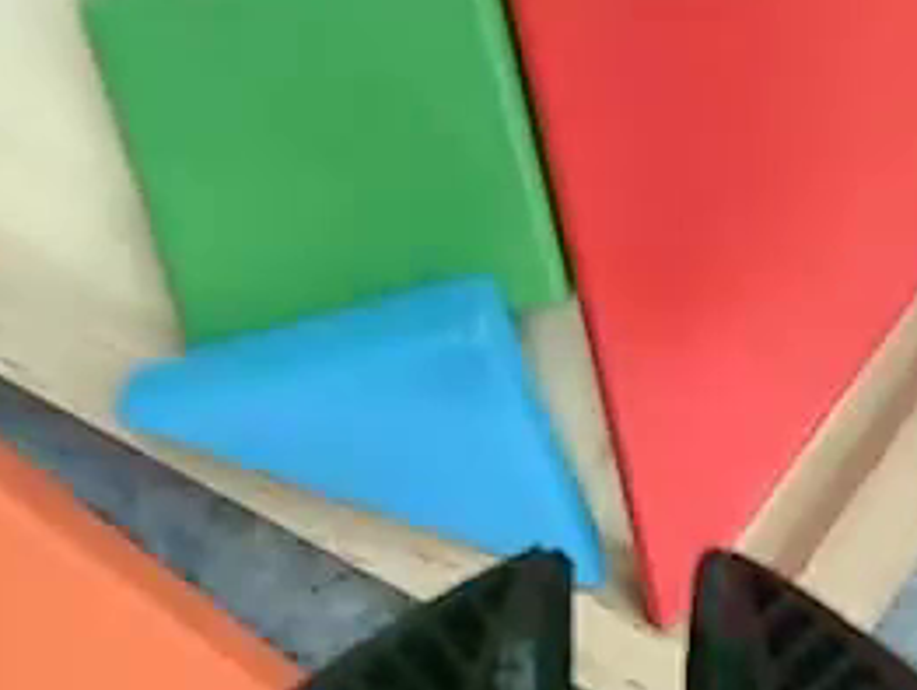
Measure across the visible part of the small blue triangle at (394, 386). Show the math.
True span ~ 2.1 cm
Endpoints: (356, 501), (428, 285)
Span in pixels = sqrt((428 - 356)**2 + (501 - 285)**2) = 228 px
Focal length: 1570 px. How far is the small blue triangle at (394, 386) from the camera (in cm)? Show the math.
Distance from the camera = focal length * true span / span in pixels = 1570 * 2.1 / 228 = 14.5 cm
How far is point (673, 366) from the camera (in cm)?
14.4
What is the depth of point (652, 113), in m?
0.136
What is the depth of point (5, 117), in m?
0.143
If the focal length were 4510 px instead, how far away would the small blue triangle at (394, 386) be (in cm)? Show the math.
Distance from the camera = focal length * true span / span in pixels = 4510 * 2.1 / 228 = 41.5 cm
